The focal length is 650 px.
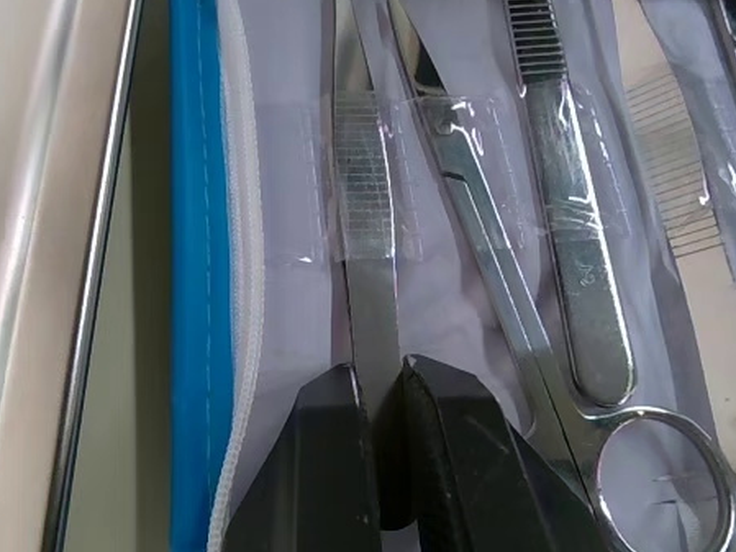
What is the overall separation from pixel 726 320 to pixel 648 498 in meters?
0.034

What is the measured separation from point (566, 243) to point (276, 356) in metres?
0.054

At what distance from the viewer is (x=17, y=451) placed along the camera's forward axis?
0.103 meters

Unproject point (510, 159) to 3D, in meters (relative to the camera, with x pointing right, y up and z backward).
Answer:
(0.026, 0.021, -0.121)

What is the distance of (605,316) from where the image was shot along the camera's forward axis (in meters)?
0.110

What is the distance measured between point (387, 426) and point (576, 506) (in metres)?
0.036

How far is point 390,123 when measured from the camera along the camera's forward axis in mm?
121

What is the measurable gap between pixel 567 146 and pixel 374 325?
0.051 metres

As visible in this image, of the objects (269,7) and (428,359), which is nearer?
(428,359)

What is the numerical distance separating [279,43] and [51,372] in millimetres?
74

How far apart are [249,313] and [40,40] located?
90 millimetres

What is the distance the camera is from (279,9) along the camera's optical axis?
0.423 feet

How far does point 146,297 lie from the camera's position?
114 mm

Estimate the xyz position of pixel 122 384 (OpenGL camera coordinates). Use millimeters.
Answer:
(-43, -19, -108)

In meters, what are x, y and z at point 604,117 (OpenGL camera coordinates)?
(0.045, 0.030, -0.127)

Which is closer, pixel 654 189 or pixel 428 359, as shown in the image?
pixel 428 359

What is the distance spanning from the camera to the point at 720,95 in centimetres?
12.9

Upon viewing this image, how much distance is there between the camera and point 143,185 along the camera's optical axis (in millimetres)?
123

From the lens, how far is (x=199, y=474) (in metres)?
0.091

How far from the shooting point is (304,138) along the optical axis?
118 mm

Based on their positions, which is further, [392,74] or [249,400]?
[392,74]
